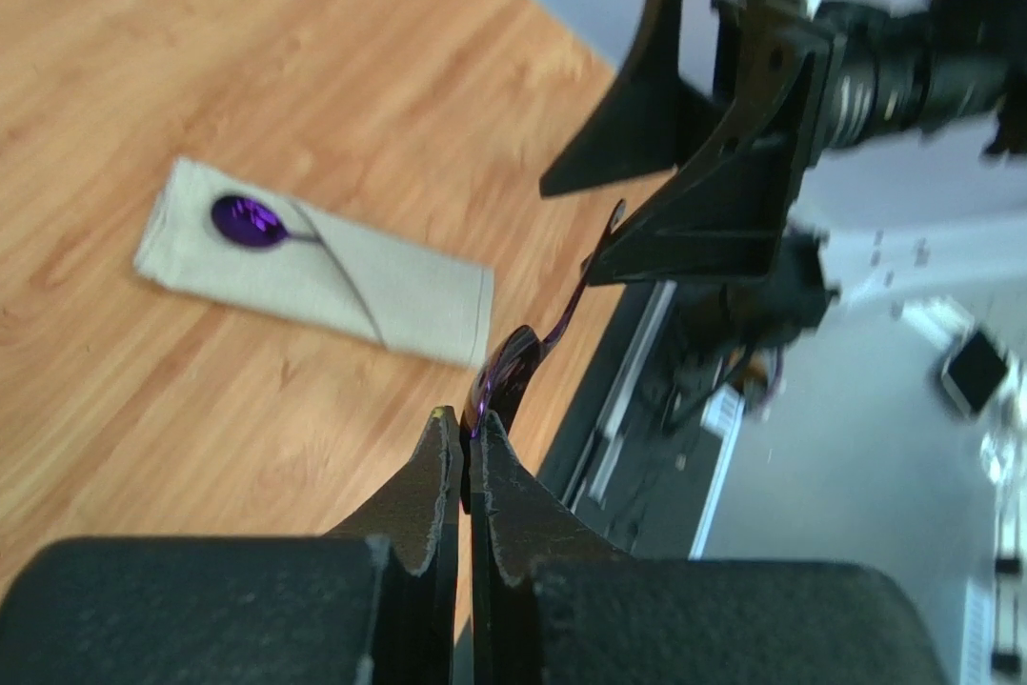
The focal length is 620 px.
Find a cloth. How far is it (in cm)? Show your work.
Position in the image: (362, 283)
Edge pixels: (151, 214), (487, 336)
Apparent size = sqrt((487 - 151)**2 + (336 - 214)**2) = 357 px
Actual size ~ 25.2 cm
Distance = focal length * actual size / apparent size = 620 * 25.2 / 357 = 43.8 cm
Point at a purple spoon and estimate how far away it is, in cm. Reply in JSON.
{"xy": [248, 221], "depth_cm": 43.0}
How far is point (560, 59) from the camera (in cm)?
66.3
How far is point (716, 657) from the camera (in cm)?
2.9
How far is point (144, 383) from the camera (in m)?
0.398
